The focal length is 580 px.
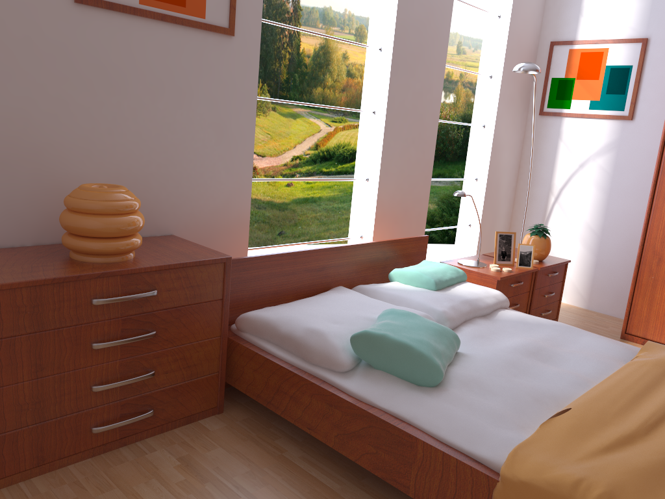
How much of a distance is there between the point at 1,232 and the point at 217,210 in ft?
2.80

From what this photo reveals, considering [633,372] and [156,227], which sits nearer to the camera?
[633,372]

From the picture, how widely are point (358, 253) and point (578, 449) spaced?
4.93ft

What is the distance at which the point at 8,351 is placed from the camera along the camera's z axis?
5.29 feet

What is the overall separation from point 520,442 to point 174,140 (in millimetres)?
1653

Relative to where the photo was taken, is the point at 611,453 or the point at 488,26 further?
the point at 488,26

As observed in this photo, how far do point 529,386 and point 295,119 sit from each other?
3822mm

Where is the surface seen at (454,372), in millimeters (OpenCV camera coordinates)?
(419, 422, 1973)

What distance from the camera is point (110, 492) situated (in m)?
1.70

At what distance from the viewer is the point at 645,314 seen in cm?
344

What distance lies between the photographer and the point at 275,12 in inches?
193

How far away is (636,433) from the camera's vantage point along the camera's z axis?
1.64 m

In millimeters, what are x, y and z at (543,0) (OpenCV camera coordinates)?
(1506, -1780, 4116)

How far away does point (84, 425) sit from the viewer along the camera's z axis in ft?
5.98

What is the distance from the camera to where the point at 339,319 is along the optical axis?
2230 mm

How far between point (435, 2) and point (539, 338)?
1971 mm

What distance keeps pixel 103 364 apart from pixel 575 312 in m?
3.26

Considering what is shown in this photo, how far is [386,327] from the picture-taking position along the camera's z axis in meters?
2.03

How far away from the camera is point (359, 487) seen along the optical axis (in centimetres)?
184

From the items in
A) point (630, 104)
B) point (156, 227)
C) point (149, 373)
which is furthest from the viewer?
point (630, 104)

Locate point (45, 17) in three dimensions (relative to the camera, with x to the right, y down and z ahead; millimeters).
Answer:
(-932, -753, 1868)

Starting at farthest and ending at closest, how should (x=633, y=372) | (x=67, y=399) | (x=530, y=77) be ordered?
(x=530, y=77)
(x=633, y=372)
(x=67, y=399)

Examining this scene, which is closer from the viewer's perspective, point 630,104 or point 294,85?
point 630,104
